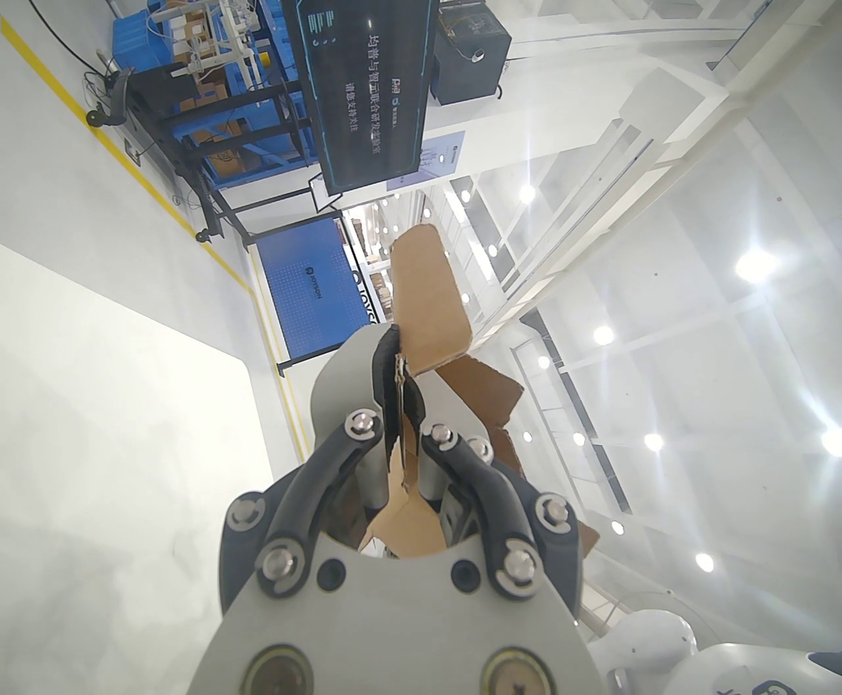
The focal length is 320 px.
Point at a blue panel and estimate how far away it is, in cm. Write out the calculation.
Pixel: (302, 289)
Edge pixels: (273, 300), (351, 273)
Size in pixels = sqrt((351 - 273)^2 + (300 - 273)^2) = 83 px
Real size: about 85.3 cm
Distance = focal length * real size / size in pixels = 320 * 85.3 / 83 = 328.9 cm
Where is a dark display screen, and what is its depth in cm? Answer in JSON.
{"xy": [363, 91], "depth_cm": 180.2}
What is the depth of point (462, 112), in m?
2.953
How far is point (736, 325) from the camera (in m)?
3.253
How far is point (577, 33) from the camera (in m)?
2.926
